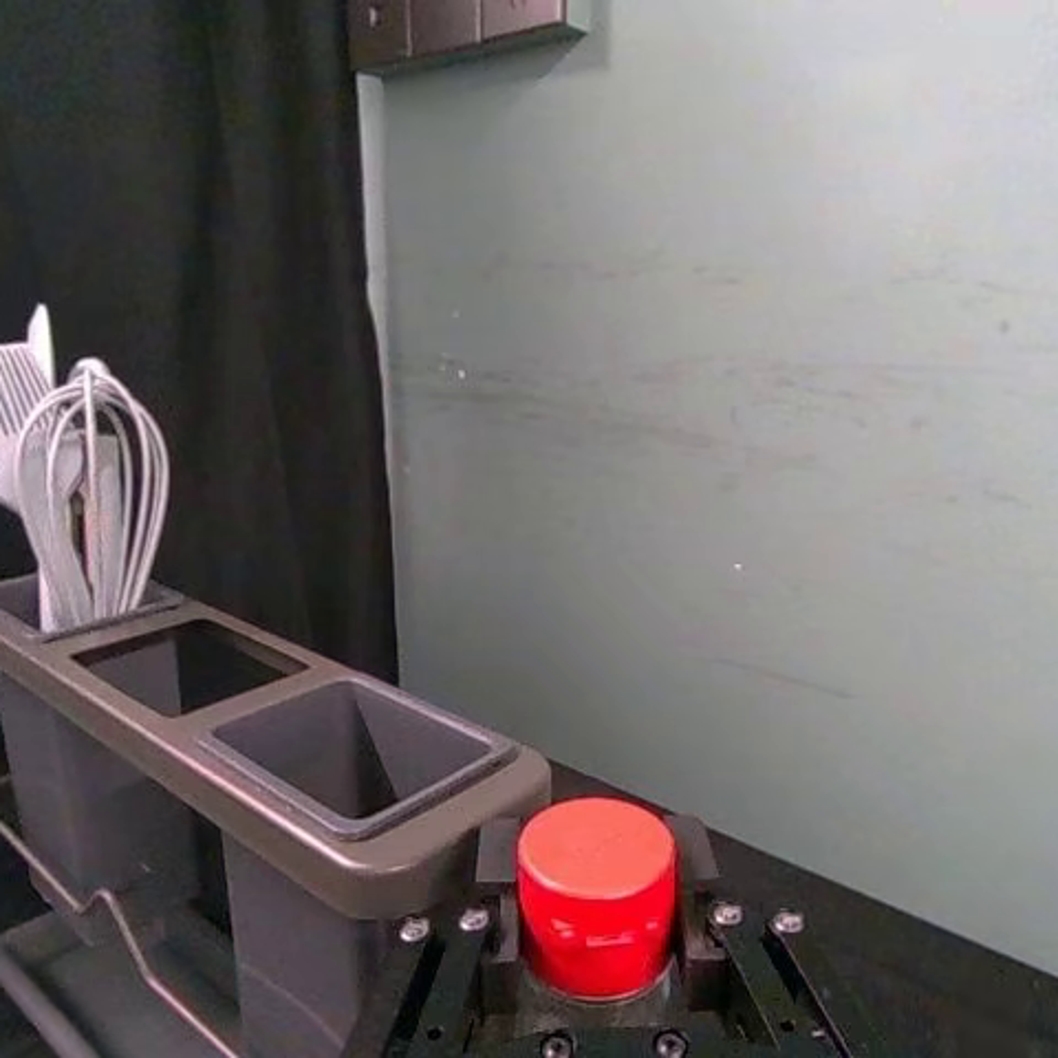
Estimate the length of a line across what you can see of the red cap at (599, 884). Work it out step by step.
True span ≈ 3.0 cm
Edge pixels: (597, 796), (603, 1001)
Span in the image = √((603 − 597)² + (1001 − 796)²) = 205 px
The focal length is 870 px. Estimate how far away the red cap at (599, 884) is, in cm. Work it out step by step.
Distance from the camera = focal length × true span ÷ span in the image = 870 × 3.0 ÷ 205 = 12.7 cm
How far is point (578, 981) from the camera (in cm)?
12.6
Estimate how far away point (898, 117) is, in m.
0.591
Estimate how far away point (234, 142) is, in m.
0.819
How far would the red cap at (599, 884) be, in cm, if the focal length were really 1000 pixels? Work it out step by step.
Distance from the camera = focal length × true span ÷ span in the image = 1000 × 3.0 ÷ 205 = 14.6 cm
